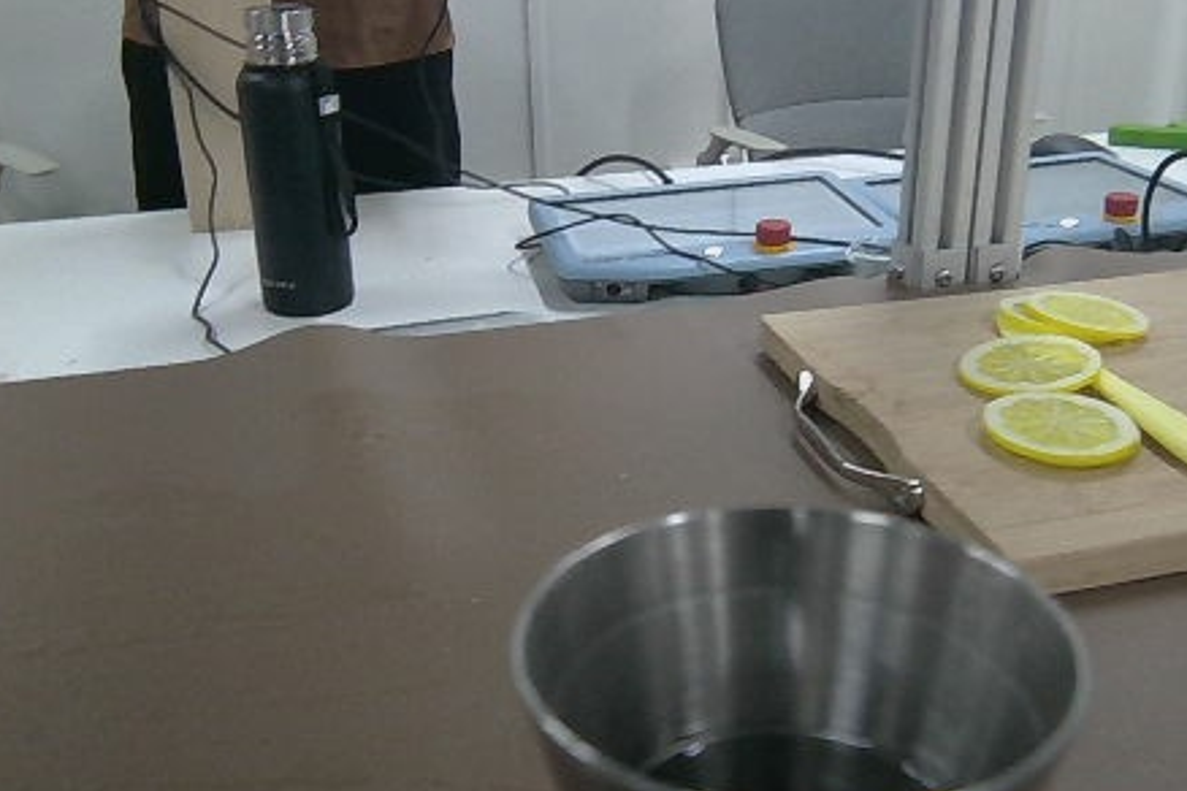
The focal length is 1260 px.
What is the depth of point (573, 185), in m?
1.294
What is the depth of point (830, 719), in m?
0.207
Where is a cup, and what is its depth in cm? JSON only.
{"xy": [808, 716], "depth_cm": 20.8}
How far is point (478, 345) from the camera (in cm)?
63.4
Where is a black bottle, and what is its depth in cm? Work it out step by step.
Location: (291, 112)
Endpoints: (248, 165), (342, 154)
Span in pixels = √((342 - 248)² + (165 - 154)²) = 95 px
Physical span ≈ 6.9 cm
Distance from the camera = focal length · physical span / span in pixels = 1260 · 6.9 / 95 = 91.5 cm
